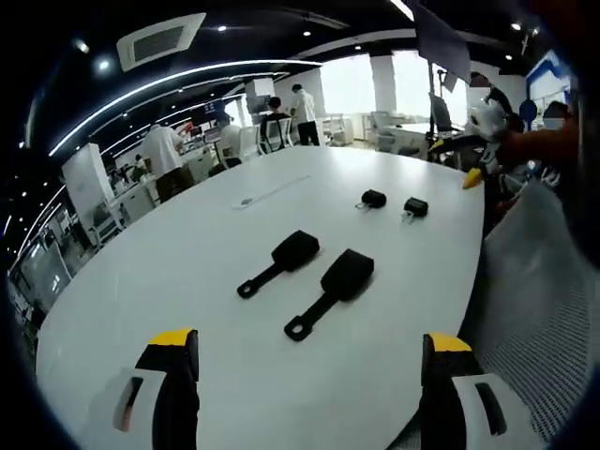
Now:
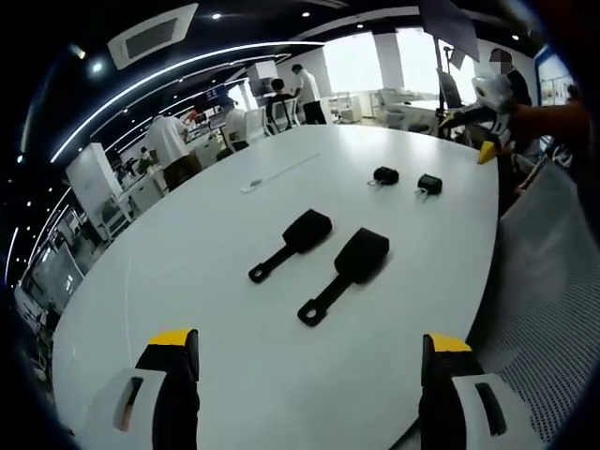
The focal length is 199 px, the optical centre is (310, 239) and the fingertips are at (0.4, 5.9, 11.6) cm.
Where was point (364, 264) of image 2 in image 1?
[349, 283]
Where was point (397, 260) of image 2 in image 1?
[382, 279]
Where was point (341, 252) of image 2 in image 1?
[328, 272]
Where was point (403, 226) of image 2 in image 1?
[389, 247]
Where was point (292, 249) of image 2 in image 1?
[281, 268]
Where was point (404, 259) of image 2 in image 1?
[389, 279]
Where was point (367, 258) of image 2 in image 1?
[352, 277]
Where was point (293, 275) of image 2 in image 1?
[281, 292]
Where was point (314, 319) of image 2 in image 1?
[300, 334]
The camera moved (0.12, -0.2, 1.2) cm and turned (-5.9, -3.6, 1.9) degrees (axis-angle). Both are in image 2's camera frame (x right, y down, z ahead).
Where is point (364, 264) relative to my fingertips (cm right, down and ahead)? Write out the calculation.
Same point in image 1: (349, 283)
Lens distortion: small
Corrected for the turn = (349, 283) rotated by (5.9, 3.6, -1.9) degrees = (362, 261)
Shift in y = 261 − 264 = -3 px, too small to triangulate
Depth ≈ 24.7 cm
Right of the camera ≈ 6.9 cm
Down from the camera ≈ 3.3 cm
From the fingertips = (right, down, depth) − fingertips = (6.9, 3.3, 24.7) − (0.4, 5.9, 11.6) = (6.5, -2.6, 13.1) cm
Would the fingertips close on that exact spot? no
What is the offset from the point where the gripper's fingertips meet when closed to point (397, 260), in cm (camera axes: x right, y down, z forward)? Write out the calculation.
Same point in image 1: (382, 279)
Lens distortion: small
Corrected for the turn = (382, 279) rotated by (5.9, 3.6, -1.9) degrees = (396, 256)
Shift in y = 256 − 260 = -4 px, too small to triangulate
Depth ≈ 27.2 cm
Right of the camera ≈ 12.9 cm
Down from the camera ≈ 3.1 cm
From the fingertips = (right, down, depth) − fingertips = (12.9, 3.1, 27.2) − (0.4, 5.9, 11.6) = (12.5, -2.8, 15.6) cm
Would the fingertips close on that exact spot? no
